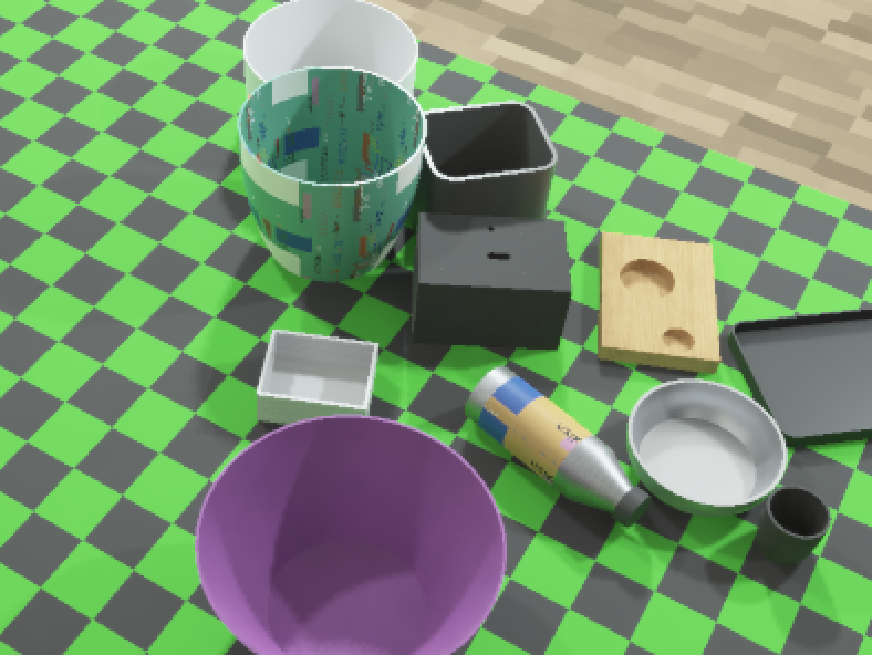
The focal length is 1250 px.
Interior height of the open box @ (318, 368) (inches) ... 1.2 inches
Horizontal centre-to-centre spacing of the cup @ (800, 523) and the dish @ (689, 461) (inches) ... 3.5 inches
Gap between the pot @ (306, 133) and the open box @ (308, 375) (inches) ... 3.1 inches
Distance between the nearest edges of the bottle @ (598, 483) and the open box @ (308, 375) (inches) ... 3.0 inches
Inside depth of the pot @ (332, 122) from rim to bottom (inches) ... 5.2 inches
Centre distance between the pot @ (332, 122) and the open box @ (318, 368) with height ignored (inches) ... 7.3 inches
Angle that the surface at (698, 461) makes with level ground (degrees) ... 0 deg
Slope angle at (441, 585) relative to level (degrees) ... 62 deg
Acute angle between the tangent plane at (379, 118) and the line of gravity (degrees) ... 5 deg
